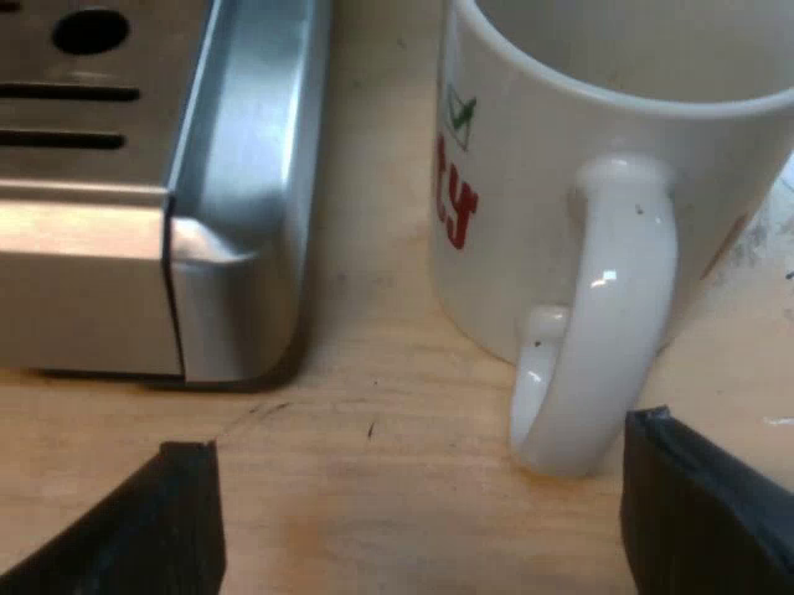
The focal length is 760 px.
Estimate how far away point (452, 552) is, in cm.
18.6
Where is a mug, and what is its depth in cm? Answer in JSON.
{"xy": [534, 186], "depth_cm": 15.5}
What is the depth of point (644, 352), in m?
0.13
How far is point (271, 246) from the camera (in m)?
0.17
